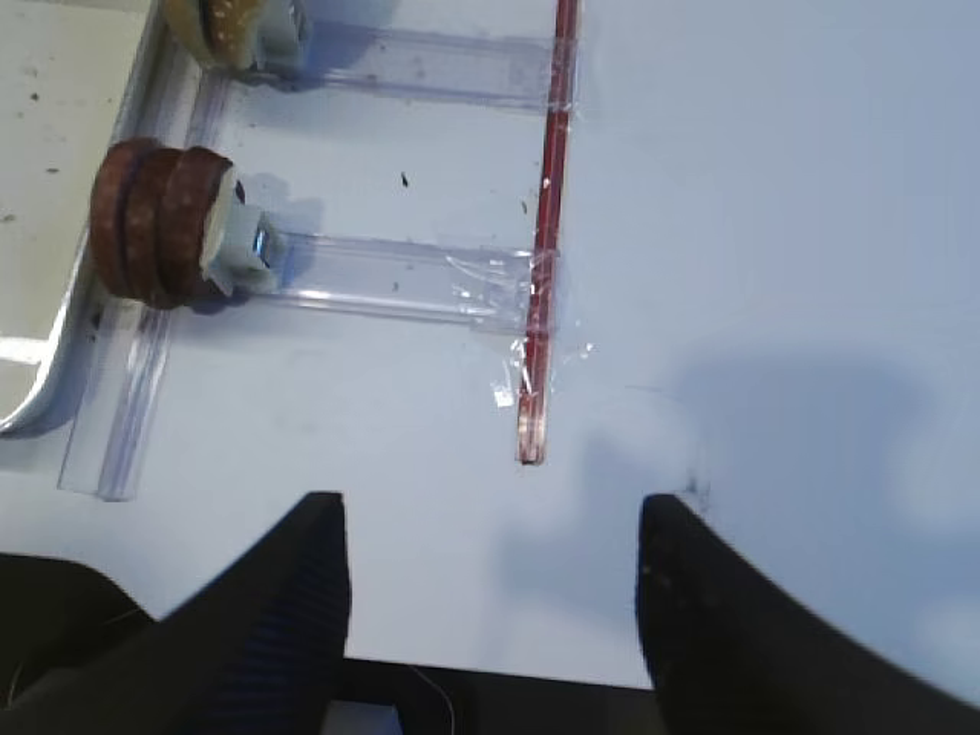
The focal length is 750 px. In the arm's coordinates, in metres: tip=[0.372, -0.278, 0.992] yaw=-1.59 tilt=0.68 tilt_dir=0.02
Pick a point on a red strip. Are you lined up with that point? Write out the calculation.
Red strip: at (532, 406)
Where the gripper would land if lowered vertically: (502, 564)
Error right in the image ≈ 0.013 m
Error up in the image ≈ 0.065 m
Image right, in the arm's axes = (cos(yaw), sin(yaw)) = (cos(-1.59), sin(-1.59)) = (-0.019, -1.000)
Image up, in the arm's axes = (-sin(yaw), cos(yaw)) = (1.000, -0.019)
Move = error right × image right + error up × image up = 0.013 × (-0.019, -1.000) + 0.065 × (1.000, -0.019) = (0.065, -0.014) m
Target = tip + move = (0.372, -0.278) + (0.065, -0.014) = (0.437, -0.292) m
Length of the move = √(0.065² + (-0.014)²) = 0.066 m
Lined up (within 0.02 m)? 0.066 ≥ 0.02, so no
